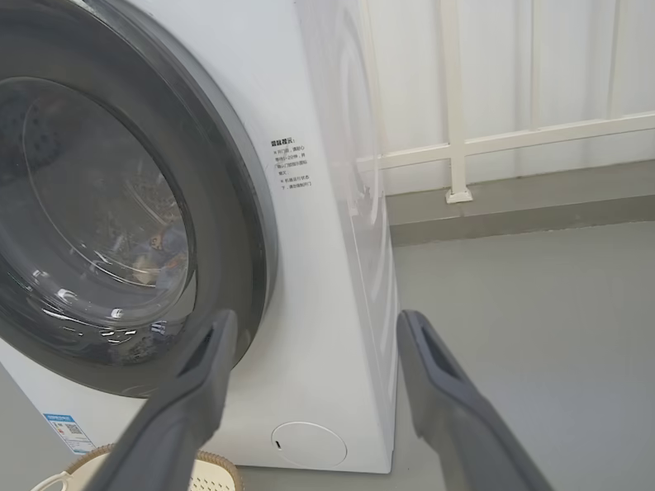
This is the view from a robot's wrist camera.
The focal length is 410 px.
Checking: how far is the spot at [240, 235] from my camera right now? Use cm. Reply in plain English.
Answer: I'd say 34.1 centimeters.
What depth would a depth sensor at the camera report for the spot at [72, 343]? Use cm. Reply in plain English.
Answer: Approximately 47.1 centimeters.
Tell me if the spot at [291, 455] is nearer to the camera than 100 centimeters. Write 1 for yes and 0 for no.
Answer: 1
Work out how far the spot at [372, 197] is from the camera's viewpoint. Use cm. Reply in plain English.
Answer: About 56.2 centimeters from the camera.
